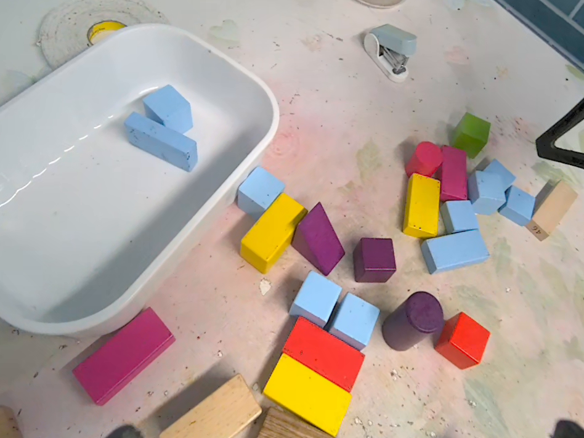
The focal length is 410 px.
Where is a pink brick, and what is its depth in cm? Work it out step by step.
Position in the image: (142, 340)
Opposite edges: (109, 339), (138, 373)
Span in pixels = √((138 − 109)² + (373 − 339)²) = 45 px
Real span ≈ 3.0 cm
Distance from the camera = focal length × real span ÷ span in pixels = 410 × 3.0 ÷ 45 = 27.3 cm
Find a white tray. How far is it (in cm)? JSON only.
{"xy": [52, 219], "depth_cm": 32.7}
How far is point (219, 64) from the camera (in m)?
0.374
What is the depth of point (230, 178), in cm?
31.2
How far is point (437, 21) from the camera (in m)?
0.580
